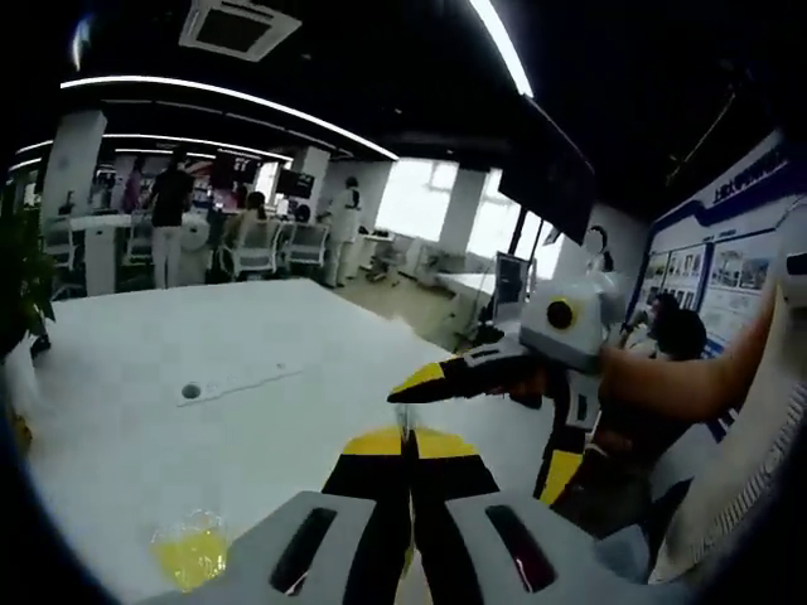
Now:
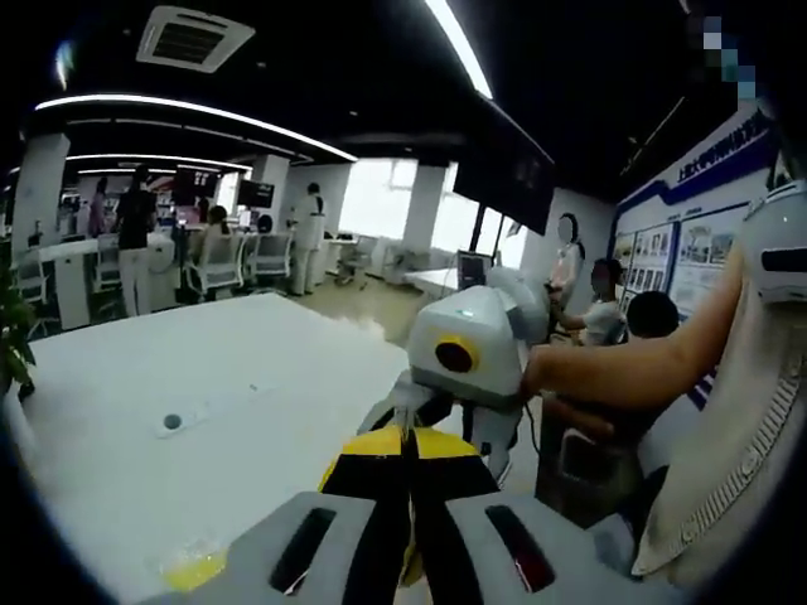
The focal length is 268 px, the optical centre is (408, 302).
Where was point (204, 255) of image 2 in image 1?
[239, 238]
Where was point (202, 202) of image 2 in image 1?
[240, 188]
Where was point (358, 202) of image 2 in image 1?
[397, 201]
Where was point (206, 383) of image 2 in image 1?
[231, 358]
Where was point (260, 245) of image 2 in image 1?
[296, 234]
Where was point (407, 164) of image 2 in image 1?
[448, 167]
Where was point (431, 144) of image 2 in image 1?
[473, 148]
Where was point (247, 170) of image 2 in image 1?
[287, 161]
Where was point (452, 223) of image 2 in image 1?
[488, 229]
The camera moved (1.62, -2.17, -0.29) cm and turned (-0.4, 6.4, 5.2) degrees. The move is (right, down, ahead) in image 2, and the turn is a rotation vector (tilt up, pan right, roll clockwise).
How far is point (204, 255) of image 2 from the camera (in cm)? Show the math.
Match in image 1: (239, 238)
Lens distortion: too large to triangulate
Depth ~ 191.3 cm
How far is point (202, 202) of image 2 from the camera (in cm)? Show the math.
Match in image 1: (240, 188)
Lens distortion: too large to triangulate
Depth ~ 246.2 cm
